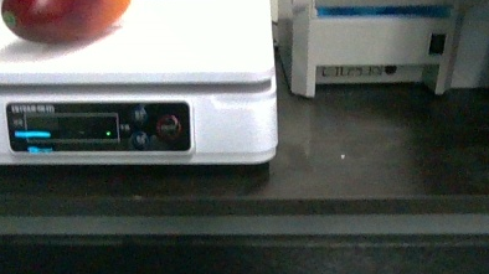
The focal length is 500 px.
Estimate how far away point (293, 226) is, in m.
0.373
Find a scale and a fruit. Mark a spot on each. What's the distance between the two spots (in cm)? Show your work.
Scale: at (175, 88), depth ≈ 35.0 cm
Fruit: at (67, 1), depth ≈ 37.1 cm
Gap in the image plane ≈ 10.9 cm
Depth gap = 37.1 - 35.0 = 2.1 cm
Straight-line distance = √(gap in the image plane² + depth gap²) = √(10.9² + 2.1²) = 11.1 cm
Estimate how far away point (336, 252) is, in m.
0.385
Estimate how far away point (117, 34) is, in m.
0.425
